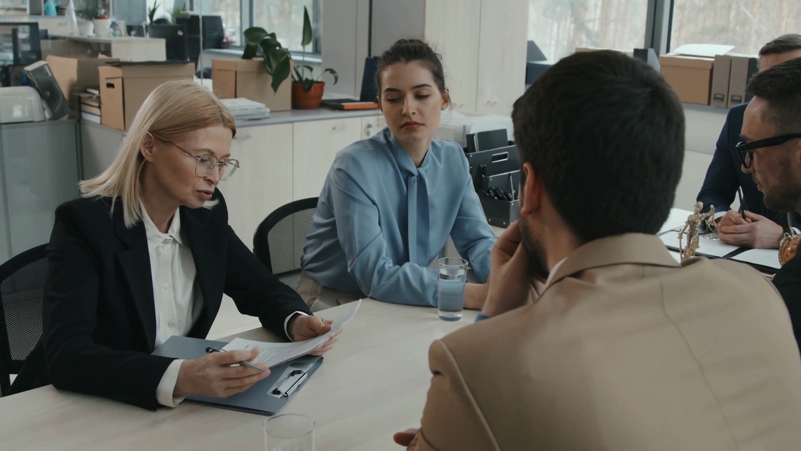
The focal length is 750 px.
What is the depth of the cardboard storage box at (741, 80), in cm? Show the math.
Edges: (744, 56), (741, 103)
Actual span ≈ 25.9 cm
Span in the image = √((744 − 741)² + (103 − 56)²) = 47 px
Depth = focal length × actual span / span in the image = 750 × 25.9 / 47 = 413.3 cm
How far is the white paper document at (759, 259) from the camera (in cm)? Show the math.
Edges: (732, 256), (781, 267)
Actual span ≈ 14.5 cm
Span in the image = √((781 − 732)² + (267 − 256)²) = 50 px
Depth = focal length × actual span / span in the image = 750 × 14.5 / 50 = 217.5 cm
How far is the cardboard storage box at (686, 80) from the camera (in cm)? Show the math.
Edges: (659, 60), (713, 60)
Actual span ≈ 31.2 cm
Span in the image = 713 − 659 = 54 px
Depth = focal length × actual span / span in the image = 750 × 31.2 / 54 = 433.3 cm
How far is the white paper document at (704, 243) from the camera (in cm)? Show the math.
Edges: (659, 235), (733, 251)
Actual span ≈ 23.7 cm
Span in the image = √((733 − 659)² + (251 − 235)²) = 76 px
Depth = focal length × actual span / span in the image = 750 × 23.7 / 76 = 233.9 cm
